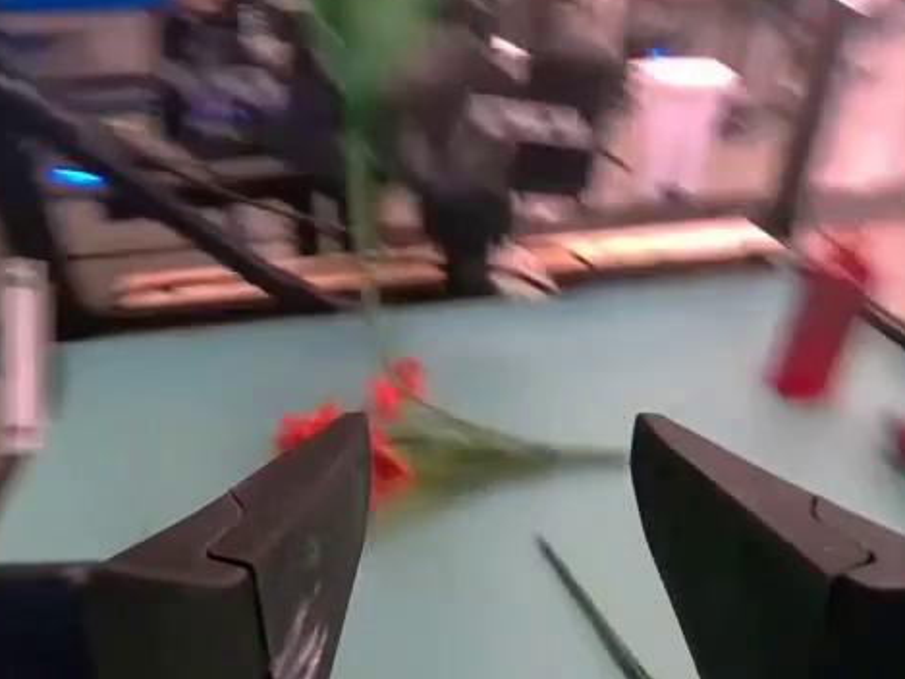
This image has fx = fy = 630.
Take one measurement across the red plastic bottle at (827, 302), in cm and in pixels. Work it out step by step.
True size ≈ 13.2 cm
Opposite edges: (802, 401), (844, 242)
Size in the image = sqrt((844 - 802)^2 + (401 - 242)^2) = 164 px
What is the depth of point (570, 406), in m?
0.498
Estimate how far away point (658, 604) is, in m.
0.353
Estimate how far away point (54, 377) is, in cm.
51.4
